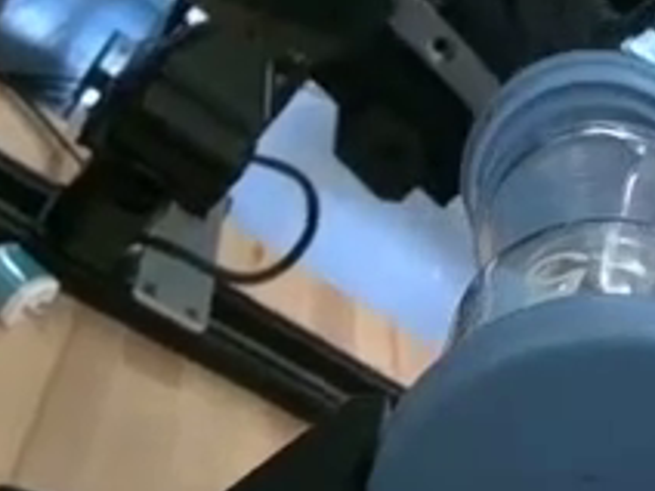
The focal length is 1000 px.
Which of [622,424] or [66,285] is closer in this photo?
[622,424]

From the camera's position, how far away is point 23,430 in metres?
0.539

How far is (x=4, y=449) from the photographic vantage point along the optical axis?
523mm

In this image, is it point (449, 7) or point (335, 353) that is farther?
point (335, 353)

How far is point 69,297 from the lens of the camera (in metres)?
0.639

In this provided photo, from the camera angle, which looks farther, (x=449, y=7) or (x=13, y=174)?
(x=13, y=174)

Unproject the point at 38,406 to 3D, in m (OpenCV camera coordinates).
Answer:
(-0.146, 0.084, 0.559)

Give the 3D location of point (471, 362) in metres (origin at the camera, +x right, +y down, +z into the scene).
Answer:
(0.012, 0.010, 0.082)

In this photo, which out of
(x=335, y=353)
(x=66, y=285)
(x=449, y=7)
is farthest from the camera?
(x=335, y=353)

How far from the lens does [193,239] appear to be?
2.285ft

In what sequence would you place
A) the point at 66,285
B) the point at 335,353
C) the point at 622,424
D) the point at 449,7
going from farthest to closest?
the point at 335,353 → the point at 66,285 → the point at 449,7 → the point at 622,424

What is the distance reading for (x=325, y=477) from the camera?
0.085 metres

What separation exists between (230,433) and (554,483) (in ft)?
1.852

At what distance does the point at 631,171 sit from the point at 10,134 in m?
0.635

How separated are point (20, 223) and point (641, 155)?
53.9 cm

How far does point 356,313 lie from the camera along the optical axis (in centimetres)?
81.7

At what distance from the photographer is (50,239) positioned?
2.064 feet

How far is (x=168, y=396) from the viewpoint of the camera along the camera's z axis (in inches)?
24.62

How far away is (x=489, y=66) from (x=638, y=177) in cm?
10.7

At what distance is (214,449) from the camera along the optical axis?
0.614 meters

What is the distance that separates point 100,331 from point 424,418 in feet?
1.861

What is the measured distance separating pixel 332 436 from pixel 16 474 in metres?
0.457

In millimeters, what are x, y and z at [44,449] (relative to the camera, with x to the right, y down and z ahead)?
(-139, 103, 539)
